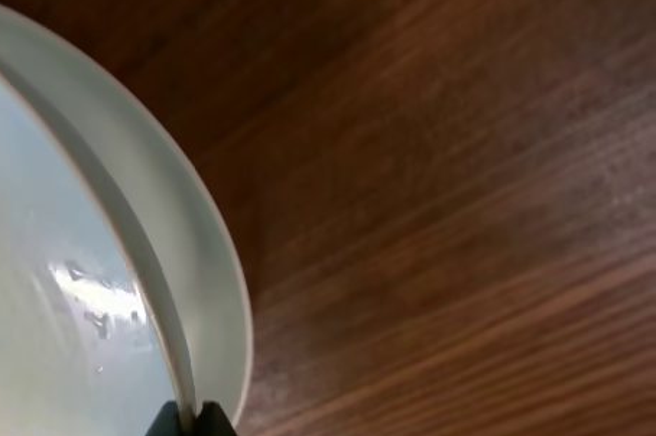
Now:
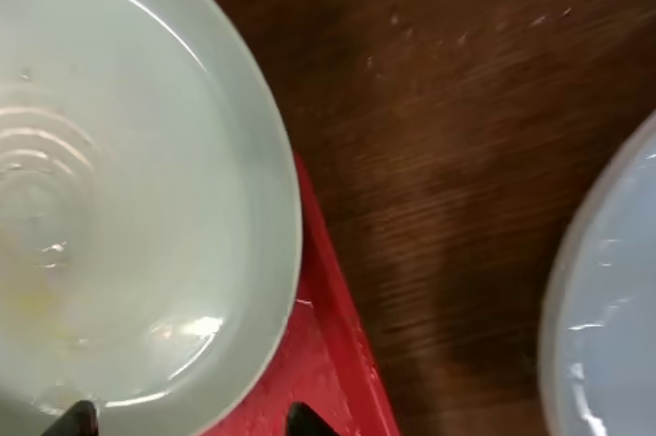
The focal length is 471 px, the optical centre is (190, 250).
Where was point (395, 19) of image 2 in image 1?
out of view
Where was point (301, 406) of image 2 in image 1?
on the gripper
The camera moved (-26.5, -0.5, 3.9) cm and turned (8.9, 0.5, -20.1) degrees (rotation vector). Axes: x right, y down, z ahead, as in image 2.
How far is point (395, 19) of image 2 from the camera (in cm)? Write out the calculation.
In image 1: out of view, so can't triangulate
Depth ≈ 14.4 cm
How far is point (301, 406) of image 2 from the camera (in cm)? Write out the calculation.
In image 1: it moves with the camera, so can't triangulate
Depth ≈ 8.8 cm
